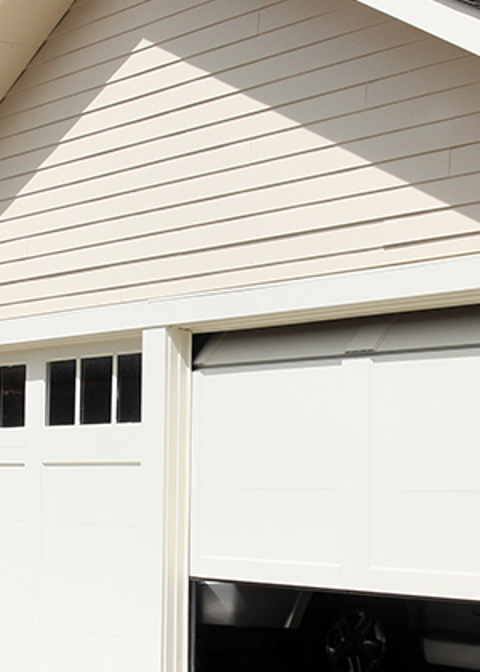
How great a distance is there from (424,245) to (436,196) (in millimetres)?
268

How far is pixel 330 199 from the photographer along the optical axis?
716cm

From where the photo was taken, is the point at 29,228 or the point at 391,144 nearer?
the point at 391,144

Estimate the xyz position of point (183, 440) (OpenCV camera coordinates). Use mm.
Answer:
(-367, 677, 8055)

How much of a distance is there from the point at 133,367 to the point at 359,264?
2200 mm

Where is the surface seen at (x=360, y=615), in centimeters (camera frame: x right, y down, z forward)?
(90, 209, 929)

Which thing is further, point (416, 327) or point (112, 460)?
point (112, 460)

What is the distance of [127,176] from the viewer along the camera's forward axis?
335 inches

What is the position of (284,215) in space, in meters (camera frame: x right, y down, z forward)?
(0.26, -0.72, 7.43)

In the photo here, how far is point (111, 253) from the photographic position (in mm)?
8559

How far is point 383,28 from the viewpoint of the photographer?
23.0ft

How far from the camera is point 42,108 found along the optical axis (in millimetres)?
9319

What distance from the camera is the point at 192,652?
7984 millimetres

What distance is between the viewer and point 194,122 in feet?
26.5

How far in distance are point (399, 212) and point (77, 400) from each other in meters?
3.22

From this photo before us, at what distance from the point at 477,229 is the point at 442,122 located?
25.3 inches

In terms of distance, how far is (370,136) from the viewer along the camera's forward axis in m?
6.98

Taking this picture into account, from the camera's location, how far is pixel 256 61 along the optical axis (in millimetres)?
7722

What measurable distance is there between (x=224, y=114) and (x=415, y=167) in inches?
64.0

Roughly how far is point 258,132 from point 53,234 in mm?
2085
